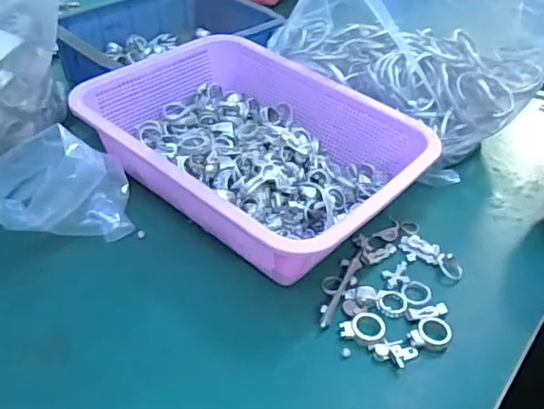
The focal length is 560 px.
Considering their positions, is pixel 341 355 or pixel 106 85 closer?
pixel 341 355

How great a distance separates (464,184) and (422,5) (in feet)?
0.825

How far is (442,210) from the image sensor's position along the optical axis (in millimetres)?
557

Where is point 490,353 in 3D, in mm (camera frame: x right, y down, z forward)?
(167, 114, 430)

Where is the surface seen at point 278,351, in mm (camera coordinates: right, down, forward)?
(5, 110, 422)

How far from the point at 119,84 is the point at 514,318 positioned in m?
0.424

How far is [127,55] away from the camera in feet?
2.199

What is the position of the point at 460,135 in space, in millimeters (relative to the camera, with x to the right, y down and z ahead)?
(210, -77, 623)

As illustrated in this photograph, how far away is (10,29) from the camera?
46.4 cm

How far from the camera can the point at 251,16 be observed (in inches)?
29.55

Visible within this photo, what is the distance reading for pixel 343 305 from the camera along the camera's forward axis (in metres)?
0.457

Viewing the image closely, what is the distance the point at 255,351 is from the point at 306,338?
4.1 centimetres

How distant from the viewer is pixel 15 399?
0.382m

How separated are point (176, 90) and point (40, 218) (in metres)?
0.217

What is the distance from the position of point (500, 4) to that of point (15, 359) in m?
0.624

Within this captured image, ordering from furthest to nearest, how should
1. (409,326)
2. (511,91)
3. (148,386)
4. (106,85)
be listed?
(511,91), (106,85), (409,326), (148,386)

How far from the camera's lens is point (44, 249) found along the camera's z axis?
48.2 centimetres

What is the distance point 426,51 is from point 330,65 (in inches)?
4.56

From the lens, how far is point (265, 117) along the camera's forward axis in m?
0.601

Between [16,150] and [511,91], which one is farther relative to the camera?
[511,91]

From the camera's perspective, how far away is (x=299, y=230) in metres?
0.512

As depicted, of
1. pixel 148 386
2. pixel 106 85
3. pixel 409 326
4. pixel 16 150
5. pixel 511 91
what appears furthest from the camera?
pixel 511 91

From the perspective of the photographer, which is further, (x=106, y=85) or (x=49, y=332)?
(x=106, y=85)
